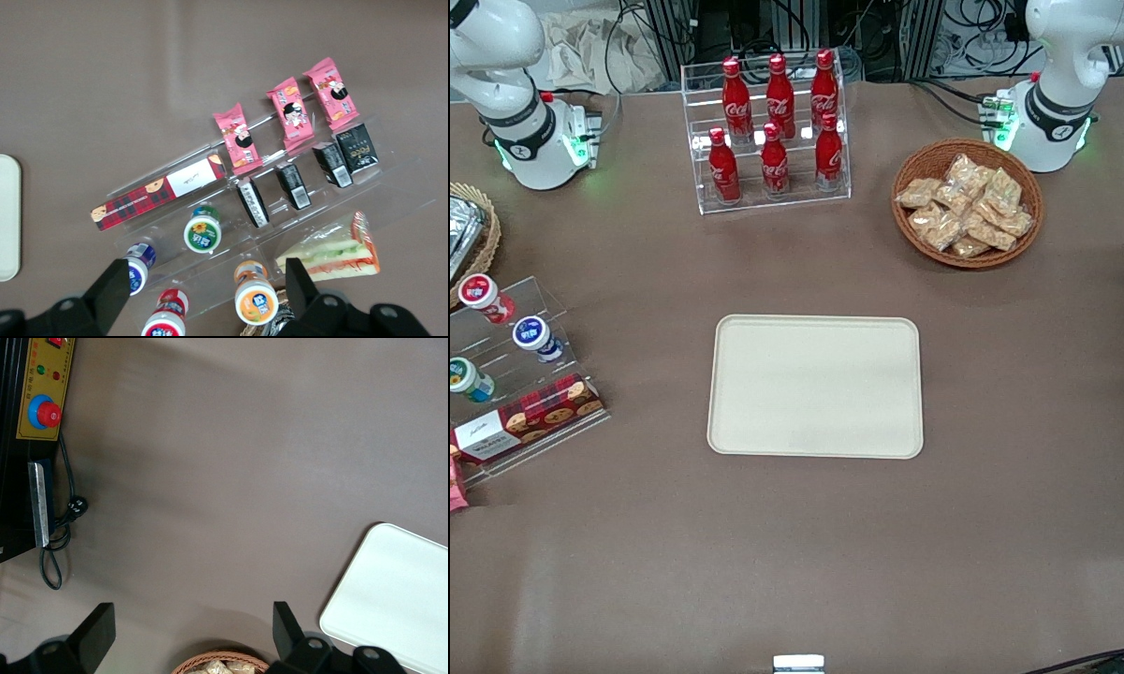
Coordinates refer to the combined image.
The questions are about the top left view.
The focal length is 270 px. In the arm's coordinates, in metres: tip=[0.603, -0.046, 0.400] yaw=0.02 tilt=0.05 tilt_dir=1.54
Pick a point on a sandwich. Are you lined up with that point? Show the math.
Sandwich: pixel (328, 249)
Where the gripper would land: (222, 181)
Error right in the image ~ 0.140 m
Error up in the image ~ -0.069 m
Image right, in the arm's axes = (cos(yaw), sin(yaw)) = (cos(0.02), sin(0.02)) = (1.000, 0.020)
Image up, in the arm's axes = (-sin(yaw), cos(yaw)) = (-0.020, 1.000)
Move = error right * image right + error up * image up = 0.140 * (1.000, 0.020) + (-0.069) * (-0.020, 1.000) = (0.141, -0.066) m
New position = tip + move = (0.603, -0.046) + (0.141, -0.066) = (0.744, -0.112) m
Distance to move = sqrt(0.141**2 + (-0.066)**2) = 0.156 m
Lined up (within 0.02 m)? 0.156 >= 0.02, so no
